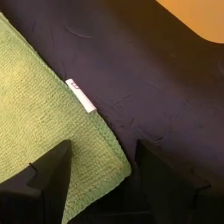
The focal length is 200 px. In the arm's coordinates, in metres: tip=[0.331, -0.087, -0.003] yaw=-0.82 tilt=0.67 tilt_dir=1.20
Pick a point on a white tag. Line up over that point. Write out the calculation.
White tag: pixel (80, 96)
Spot straight below the gripper: (105, 148)
Offset right in the image ≈ -0.015 m
Offset up in the image ≈ 0.031 m
Image right, in the arm's axes = (cos(yaw), sin(yaw)) = (cos(-0.82), sin(-0.82)) = (0.682, -0.731)
Image up, in the arm's axes = (-sin(yaw), cos(yaw)) = (0.731, 0.682)
Move = offset right × image right + offset up × image up = -0.015 × (0.682, -0.731) + 0.031 × (0.731, 0.682) = (0.012, 0.032) m
Target = tip + move = (0.331, -0.087) + (0.012, 0.032) = (0.343, -0.055) m
Length of the move = √(0.012² + 0.032²) = 0.034 m
Already lined up (within 0.02 m)? 0.034 ≥ 0.02, so no
